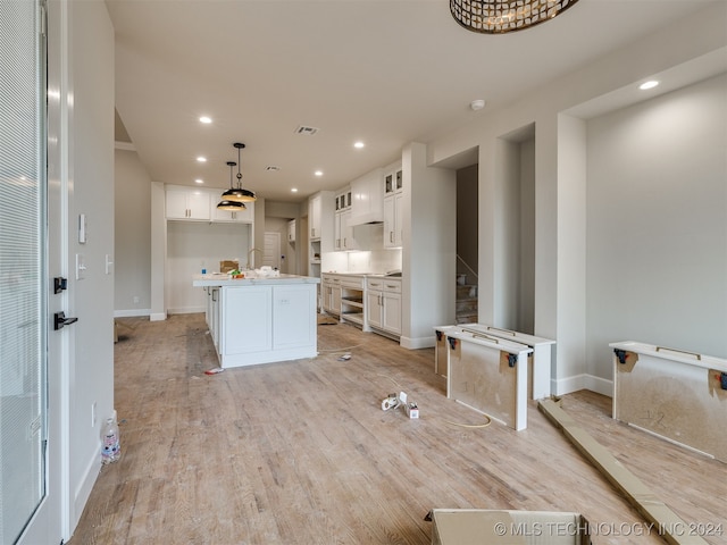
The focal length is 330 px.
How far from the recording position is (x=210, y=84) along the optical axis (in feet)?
9.75

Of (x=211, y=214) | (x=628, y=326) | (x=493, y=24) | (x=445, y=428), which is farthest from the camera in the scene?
(x=211, y=214)

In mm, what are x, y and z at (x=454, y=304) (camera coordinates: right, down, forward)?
(1274, 451, 4633)

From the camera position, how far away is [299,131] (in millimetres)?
4023

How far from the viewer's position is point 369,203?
573 cm

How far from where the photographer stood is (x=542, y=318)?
9.74 feet

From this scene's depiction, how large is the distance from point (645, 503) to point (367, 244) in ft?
16.9

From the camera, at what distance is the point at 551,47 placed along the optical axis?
242 centimetres

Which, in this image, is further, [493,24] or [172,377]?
[172,377]

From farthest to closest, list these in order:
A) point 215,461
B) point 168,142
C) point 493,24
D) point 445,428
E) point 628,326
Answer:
point 168,142, point 628,326, point 445,428, point 215,461, point 493,24

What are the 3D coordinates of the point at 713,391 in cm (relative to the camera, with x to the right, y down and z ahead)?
(206, 70, 195)

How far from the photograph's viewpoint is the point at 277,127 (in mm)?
3920

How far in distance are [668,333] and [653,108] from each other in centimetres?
174

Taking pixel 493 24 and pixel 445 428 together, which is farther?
pixel 445 428

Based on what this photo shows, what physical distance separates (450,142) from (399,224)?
132cm

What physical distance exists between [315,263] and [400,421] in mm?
5966

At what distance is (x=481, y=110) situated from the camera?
3.47m

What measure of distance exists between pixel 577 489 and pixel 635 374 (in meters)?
1.11

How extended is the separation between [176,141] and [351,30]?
3.14 metres

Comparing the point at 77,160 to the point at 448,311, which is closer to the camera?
the point at 77,160

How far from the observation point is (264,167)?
5.58 meters

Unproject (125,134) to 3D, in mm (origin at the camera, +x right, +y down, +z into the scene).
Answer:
(-4443, -2577, 6207)

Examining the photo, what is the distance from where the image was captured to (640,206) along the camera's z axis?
267cm
